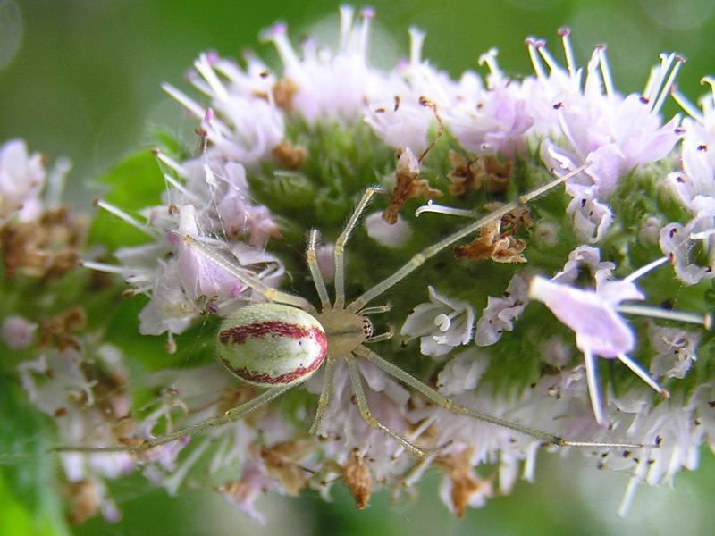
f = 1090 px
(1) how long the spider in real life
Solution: 26 millimeters
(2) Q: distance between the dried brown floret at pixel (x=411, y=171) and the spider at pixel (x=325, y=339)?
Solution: 9 millimeters
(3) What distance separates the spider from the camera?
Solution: 50 millimeters
